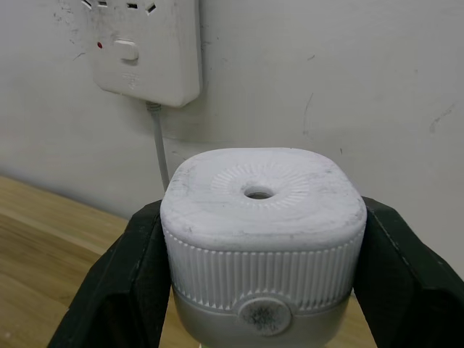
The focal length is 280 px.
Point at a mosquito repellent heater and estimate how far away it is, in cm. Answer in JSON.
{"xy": [262, 228], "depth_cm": 6.7}
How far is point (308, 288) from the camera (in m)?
0.069
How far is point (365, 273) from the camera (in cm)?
7.8
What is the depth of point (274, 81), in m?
0.193
